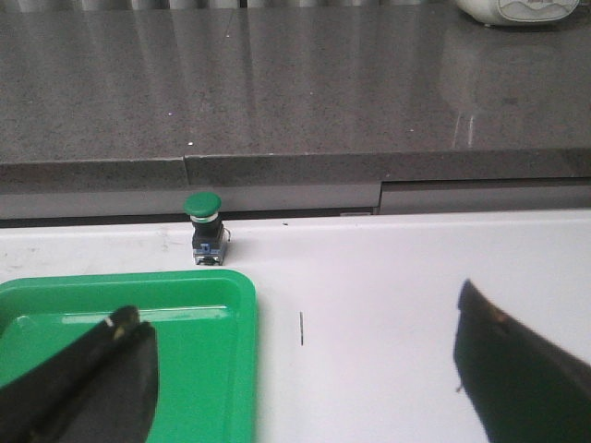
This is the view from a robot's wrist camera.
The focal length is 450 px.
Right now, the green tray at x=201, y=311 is 35 centimetres from the gripper tips.
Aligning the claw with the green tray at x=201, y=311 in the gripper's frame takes 9 centimetres left and 18 centimetres down.
